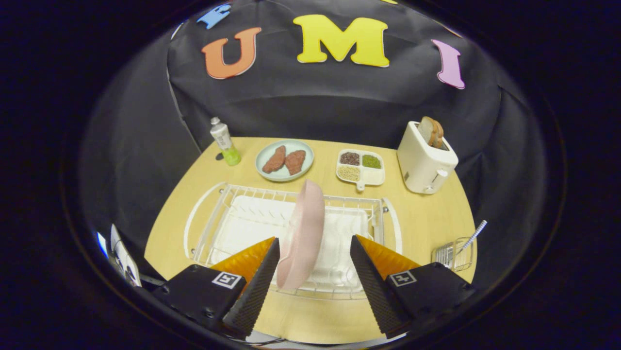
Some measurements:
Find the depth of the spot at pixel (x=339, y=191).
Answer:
About 45.2 centimeters
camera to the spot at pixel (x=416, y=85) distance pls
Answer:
About 40.3 centimeters
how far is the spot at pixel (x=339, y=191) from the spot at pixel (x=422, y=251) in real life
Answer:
About 32.5 centimeters
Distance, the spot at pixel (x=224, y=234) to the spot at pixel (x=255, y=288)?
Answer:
About 35.7 centimeters
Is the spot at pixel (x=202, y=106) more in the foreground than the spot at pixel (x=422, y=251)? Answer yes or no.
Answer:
No
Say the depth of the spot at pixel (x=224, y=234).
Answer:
About 34.1 centimeters
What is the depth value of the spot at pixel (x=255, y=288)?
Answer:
About 6.6 centimeters
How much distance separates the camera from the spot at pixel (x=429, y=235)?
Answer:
About 33.3 centimeters
